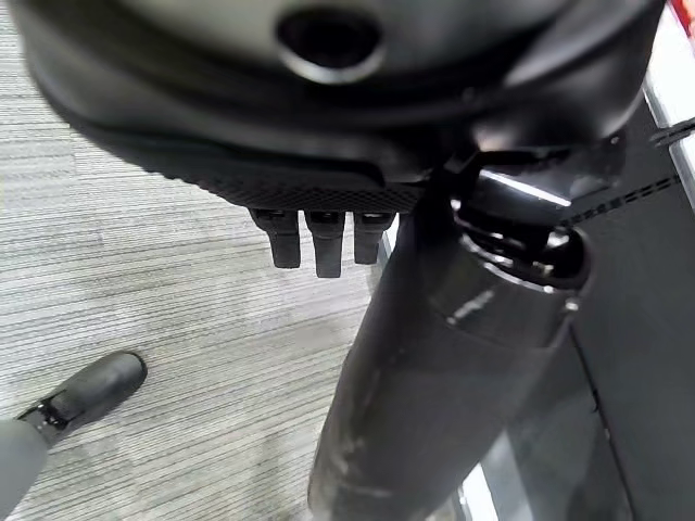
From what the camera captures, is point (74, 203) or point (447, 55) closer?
point (447, 55)

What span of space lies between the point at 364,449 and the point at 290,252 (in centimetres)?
10.9

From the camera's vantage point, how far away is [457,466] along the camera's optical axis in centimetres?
8.1

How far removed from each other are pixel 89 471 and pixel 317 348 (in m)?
0.368

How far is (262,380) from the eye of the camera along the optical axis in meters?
0.572

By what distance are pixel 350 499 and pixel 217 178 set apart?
3.65 inches

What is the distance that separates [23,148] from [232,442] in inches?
22.13

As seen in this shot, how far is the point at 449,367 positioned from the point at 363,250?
0.100m

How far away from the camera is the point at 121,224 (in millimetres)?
531

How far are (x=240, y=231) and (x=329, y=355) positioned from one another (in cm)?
28.3

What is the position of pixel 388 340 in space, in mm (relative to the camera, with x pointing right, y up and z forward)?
(5, -15, 74)

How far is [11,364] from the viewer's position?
17.71 inches

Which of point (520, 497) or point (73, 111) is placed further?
point (520, 497)

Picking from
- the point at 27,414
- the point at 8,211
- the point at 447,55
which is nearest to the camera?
the point at 447,55

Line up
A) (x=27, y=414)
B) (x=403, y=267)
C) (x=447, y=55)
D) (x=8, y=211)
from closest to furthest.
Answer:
1. (x=447, y=55)
2. (x=403, y=267)
3. (x=27, y=414)
4. (x=8, y=211)

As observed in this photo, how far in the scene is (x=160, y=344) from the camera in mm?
523

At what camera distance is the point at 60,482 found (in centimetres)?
44.9

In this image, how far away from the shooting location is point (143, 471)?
48.9cm

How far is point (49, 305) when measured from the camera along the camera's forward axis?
479mm

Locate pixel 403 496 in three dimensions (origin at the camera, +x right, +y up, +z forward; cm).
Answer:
(1.0, -5.8, 8.7)

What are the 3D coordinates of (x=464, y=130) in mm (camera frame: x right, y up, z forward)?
(17, 25, 57)

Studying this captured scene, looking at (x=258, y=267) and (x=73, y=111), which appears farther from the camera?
(x=258, y=267)

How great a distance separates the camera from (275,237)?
0.501ft
